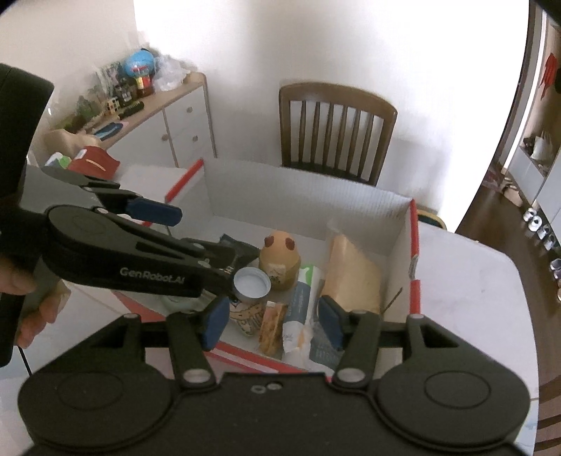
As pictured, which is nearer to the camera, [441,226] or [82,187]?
[82,187]

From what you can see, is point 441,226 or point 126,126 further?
point 441,226

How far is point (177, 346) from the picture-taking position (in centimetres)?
6.9

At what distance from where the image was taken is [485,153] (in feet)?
2.571

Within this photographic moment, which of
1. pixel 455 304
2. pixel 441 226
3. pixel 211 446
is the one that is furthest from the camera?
pixel 441 226

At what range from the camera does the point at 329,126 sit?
0.958 m

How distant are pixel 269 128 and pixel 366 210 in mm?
888

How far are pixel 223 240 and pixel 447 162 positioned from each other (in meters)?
1.039

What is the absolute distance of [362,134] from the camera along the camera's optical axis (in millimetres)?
915

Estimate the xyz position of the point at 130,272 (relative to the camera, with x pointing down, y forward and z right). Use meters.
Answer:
(0.015, 0.102, -0.064)

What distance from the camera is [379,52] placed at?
0.687m

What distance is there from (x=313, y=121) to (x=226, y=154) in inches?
18.55

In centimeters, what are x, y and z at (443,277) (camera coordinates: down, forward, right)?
(5.5, 31.7, 24.3)

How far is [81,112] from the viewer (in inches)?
24.52

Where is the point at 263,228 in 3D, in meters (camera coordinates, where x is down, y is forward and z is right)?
(-0.015, 0.380, -0.017)

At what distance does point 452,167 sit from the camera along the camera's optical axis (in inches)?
35.51

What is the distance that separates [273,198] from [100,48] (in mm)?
1038

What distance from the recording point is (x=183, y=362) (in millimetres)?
61

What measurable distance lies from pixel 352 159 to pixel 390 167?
17.9cm

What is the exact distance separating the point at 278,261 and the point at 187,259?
145 millimetres

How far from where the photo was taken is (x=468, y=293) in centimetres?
29.6

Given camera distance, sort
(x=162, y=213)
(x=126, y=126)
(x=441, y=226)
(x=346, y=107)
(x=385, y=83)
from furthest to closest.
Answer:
1. (x=441, y=226)
2. (x=346, y=107)
3. (x=385, y=83)
4. (x=126, y=126)
5. (x=162, y=213)
